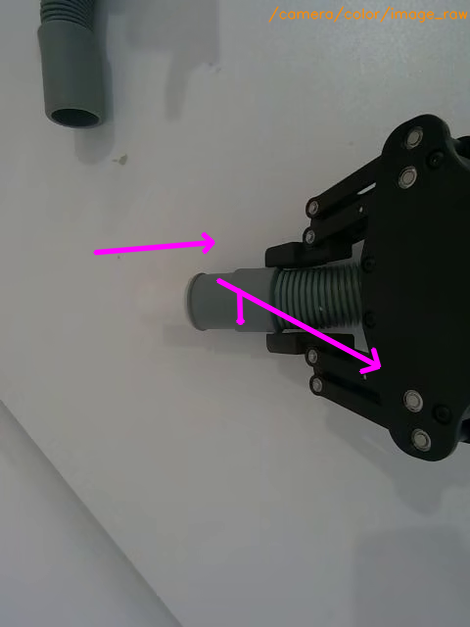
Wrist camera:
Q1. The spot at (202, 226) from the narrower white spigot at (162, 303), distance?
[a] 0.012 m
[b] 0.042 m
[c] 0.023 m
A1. b

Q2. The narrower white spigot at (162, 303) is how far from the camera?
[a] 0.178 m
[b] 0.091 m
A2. a

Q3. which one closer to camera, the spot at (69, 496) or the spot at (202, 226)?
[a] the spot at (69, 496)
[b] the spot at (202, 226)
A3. b

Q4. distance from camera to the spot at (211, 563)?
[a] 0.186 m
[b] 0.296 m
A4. a

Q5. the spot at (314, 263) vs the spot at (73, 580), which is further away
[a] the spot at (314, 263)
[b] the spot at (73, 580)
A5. b

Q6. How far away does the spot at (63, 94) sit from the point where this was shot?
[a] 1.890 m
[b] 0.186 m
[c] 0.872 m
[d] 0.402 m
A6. b

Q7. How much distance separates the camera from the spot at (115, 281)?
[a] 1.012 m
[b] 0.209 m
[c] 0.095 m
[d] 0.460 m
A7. b

